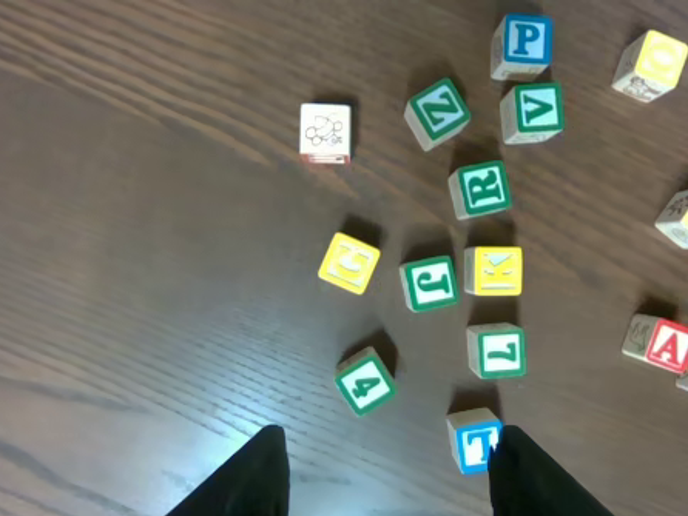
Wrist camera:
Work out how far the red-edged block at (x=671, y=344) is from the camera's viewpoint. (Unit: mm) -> 322 mm
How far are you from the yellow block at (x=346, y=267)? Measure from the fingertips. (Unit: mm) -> 216 mm
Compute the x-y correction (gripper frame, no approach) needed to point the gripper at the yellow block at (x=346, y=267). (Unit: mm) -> Left 24 mm / down 57 mm
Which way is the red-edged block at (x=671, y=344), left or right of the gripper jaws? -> Right
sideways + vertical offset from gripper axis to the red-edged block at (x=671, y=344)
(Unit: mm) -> Right 185 mm / down 108 mm
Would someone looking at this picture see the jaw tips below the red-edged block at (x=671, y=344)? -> Yes
